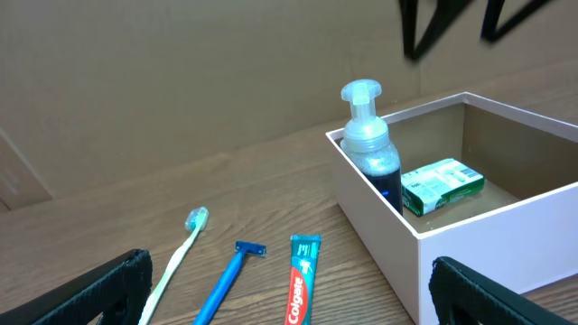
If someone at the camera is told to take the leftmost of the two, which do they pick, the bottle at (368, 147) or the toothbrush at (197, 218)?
the toothbrush

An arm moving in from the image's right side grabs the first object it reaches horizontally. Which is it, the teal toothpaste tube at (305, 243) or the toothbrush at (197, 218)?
the teal toothpaste tube

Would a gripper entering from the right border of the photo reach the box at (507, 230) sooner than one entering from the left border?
yes

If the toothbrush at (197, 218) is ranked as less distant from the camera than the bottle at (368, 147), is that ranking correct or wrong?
wrong

